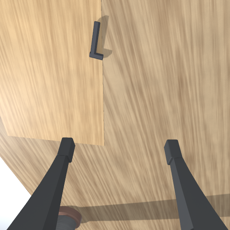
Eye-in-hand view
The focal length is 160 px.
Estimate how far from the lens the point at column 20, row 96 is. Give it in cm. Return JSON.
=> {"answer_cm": 31.4}
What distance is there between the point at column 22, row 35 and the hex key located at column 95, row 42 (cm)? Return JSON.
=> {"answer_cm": 12.2}
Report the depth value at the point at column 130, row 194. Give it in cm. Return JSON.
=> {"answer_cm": 40.9}
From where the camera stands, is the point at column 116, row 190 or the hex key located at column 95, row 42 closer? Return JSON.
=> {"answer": "hex key located at column 95, row 42"}
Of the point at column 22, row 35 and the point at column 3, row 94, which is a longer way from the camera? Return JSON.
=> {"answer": "point at column 3, row 94"}
